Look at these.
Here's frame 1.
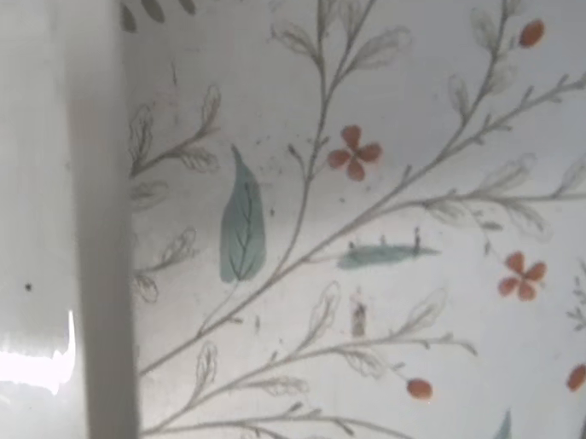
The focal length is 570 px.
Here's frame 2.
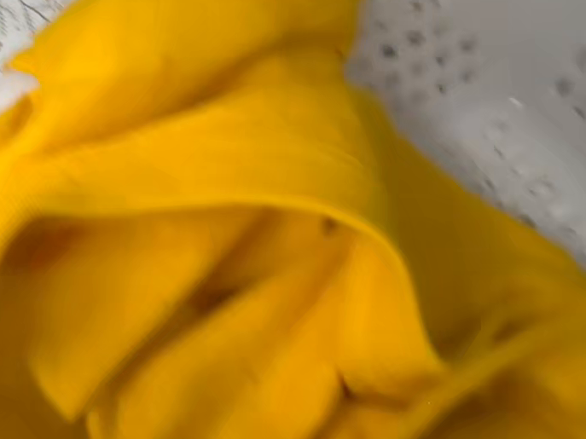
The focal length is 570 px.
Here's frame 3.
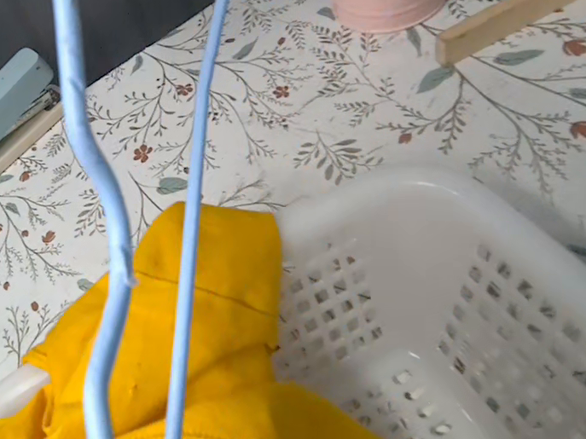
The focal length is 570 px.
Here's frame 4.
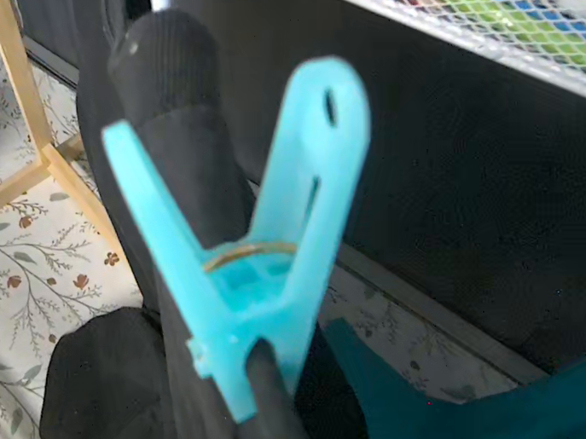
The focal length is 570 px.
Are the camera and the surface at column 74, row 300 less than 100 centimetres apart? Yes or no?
yes
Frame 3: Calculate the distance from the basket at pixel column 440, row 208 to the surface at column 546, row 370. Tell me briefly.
approx 7 centimetres
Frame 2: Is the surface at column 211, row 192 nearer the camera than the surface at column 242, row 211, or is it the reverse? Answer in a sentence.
It's the surface at column 211, row 192.
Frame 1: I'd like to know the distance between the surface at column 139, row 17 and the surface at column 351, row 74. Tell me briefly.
Straight line: 6 centimetres.
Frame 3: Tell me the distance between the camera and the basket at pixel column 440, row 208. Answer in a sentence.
The depth is 29 centimetres.
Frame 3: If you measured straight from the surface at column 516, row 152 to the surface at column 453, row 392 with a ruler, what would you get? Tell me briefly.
Roughly 16 centimetres in a straight line.
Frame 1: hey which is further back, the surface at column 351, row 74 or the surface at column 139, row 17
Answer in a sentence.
The surface at column 351, row 74 is the farther one.
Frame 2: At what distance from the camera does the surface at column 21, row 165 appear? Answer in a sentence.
It's 13 centimetres away.
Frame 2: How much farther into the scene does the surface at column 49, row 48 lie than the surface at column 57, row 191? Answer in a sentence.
The surface at column 49, row 48 is 5 centimetres farther back.
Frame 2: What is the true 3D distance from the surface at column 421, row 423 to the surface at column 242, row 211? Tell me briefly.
About 6 centimetres apart.
